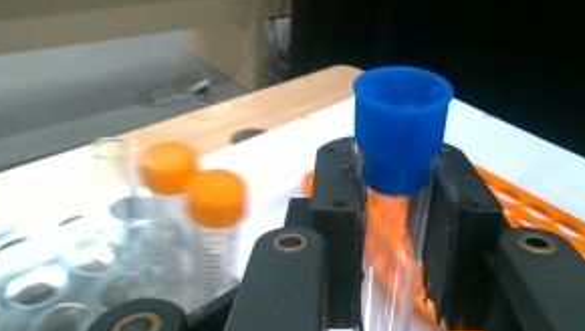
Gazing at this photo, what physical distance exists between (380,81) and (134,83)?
199.8cm

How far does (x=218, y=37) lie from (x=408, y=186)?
1.982 meters

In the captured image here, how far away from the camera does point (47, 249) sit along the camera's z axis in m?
0.197

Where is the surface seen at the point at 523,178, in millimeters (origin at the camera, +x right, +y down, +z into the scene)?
(226, 13, 405)

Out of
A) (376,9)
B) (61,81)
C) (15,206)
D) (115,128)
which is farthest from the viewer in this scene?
(61,81)

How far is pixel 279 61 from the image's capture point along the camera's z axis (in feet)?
6.140

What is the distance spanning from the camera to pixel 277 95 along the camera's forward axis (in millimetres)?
540

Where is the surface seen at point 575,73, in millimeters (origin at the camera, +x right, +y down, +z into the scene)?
(640, -208, 923)

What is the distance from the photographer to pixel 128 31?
150.5 centimetres

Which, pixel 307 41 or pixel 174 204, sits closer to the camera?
pixel 174 204

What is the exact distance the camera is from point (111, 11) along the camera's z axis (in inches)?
56.71

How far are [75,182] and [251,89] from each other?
156.1cm

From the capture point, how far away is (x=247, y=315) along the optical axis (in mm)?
59

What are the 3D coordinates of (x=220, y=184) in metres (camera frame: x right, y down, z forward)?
(-0.024, 0.007, 0.153)

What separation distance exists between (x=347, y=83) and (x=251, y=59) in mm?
1321

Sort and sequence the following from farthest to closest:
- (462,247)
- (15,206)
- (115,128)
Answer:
(115,128), (15,206), (462,247)

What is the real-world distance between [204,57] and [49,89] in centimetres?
64.2

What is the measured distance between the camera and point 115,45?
2.247m

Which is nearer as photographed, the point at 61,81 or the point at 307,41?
the point at 307,41

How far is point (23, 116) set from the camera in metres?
1.665

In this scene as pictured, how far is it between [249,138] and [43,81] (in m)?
1.736

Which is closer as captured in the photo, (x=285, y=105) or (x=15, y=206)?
(x=15, y=206)

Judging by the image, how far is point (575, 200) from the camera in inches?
15.00
